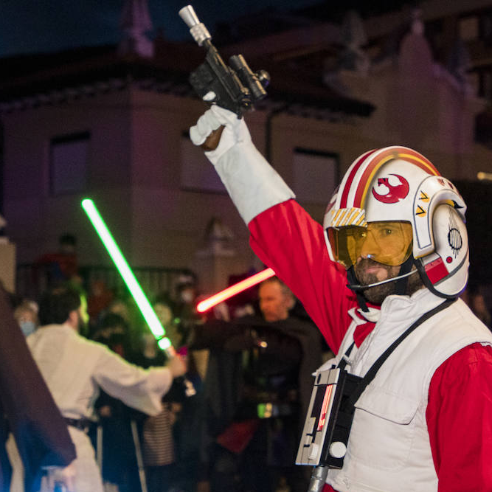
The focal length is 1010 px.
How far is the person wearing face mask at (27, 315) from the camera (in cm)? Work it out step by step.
Edge pixels: (26, 298), (26, 338)
Physical size: about 34.3 cm
Size in pixels = 338 - 298 = 40 px
Distance from the camera = focal length * physical size / size in pixels = 1010 * 34.3 / 40 = 866.1 cm
